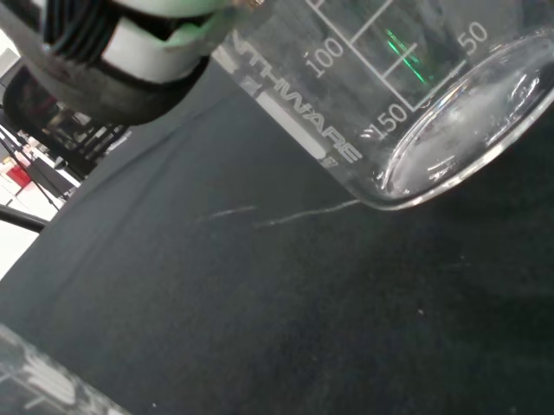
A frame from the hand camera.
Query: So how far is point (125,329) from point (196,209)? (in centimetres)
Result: 8.2 centimetres
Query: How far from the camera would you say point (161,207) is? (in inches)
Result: 14.0 inches
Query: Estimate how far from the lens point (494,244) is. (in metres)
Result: 0.128 metres
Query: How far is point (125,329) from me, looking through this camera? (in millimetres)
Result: 244 millimetres
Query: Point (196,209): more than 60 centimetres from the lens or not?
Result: nope
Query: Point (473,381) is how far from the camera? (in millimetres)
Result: 105 millimetres
